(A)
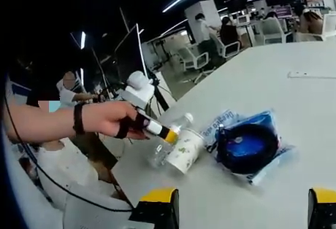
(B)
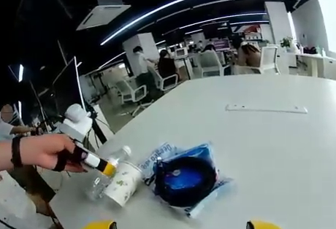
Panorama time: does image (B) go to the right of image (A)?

yes

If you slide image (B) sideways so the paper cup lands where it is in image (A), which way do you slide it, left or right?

right

